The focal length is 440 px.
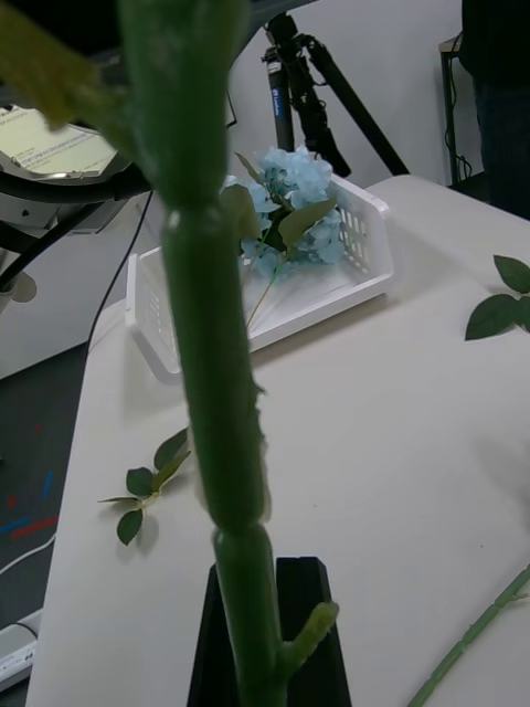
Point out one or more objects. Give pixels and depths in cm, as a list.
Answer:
- tripod (304, 77): 93.8 cm
- loose green stem (475, 634): 28.5 cm

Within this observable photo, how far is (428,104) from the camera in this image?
82.43 inches

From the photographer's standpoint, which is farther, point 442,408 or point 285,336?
point 285,336

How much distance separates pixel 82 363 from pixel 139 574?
6.484 ft

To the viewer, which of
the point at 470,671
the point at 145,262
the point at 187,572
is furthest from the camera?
the point at 145,262

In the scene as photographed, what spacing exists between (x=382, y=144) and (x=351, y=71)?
110.3 cm

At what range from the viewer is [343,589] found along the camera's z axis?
1.103ft

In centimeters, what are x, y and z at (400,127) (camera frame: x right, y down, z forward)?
(69.6, -112.5, 212.8)

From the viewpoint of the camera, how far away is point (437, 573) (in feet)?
1.055

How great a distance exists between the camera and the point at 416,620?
304mm

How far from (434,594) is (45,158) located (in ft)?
5.666

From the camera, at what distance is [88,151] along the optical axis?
1.581m

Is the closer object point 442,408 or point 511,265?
point 442,408

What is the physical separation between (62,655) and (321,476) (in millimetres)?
277

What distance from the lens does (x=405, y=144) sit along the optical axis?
2.184 metres

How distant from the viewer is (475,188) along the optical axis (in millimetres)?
2170

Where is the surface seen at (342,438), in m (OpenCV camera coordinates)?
(0.086, 0.085, 0.446)

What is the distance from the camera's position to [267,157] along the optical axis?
25.73 inches
